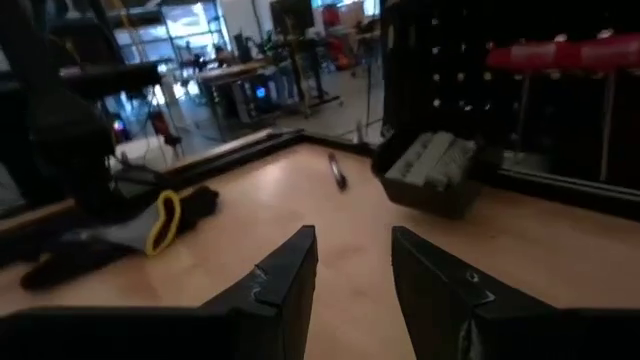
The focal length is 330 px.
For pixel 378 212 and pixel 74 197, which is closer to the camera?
pixel 378 212

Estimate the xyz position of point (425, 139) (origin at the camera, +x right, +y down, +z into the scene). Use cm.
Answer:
(10.8, -4.4, 34.1)

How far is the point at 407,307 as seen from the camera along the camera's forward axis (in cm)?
9.0

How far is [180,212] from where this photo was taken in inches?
15.34

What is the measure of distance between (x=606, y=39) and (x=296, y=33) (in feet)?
13.132

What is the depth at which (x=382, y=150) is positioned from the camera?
33.4cm

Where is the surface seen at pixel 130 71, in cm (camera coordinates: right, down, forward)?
(-47.5, -27.2, 79.6)

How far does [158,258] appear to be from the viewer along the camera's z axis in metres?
0.356

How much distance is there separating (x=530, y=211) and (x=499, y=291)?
30.4 cm

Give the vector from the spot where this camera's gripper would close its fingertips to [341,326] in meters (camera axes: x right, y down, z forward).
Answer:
(0.003, 0.085, 0.123)

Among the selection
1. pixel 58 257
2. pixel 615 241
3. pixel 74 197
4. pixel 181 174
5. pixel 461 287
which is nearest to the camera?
pixel 461 287

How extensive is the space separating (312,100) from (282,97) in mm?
405

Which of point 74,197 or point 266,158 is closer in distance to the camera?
point 74,197

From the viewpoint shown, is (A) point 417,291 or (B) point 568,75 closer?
(A) point 417,291

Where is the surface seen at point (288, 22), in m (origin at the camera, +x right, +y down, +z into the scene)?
(-0.397, -1.861, 3.784)

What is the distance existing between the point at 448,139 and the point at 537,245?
123 mm

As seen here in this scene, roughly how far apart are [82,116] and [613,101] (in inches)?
23.25

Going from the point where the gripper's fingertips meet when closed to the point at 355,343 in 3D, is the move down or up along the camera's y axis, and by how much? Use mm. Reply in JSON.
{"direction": "down", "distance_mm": 90}

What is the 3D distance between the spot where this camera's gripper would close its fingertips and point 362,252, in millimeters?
202

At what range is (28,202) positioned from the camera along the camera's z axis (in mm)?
713

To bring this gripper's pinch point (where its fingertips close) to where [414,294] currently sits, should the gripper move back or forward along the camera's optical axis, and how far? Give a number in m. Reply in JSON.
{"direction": "back", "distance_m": 0.025}

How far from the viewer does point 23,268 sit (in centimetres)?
38.4

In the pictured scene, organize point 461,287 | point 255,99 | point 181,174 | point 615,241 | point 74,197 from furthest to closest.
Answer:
point 255,99 → point 181,174 → point 74,197 → point 615,241 → point 461,287

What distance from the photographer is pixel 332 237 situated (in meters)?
0.335

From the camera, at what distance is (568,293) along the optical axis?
0.733ft

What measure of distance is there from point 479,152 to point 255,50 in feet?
15.238

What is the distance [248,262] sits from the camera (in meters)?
0.320
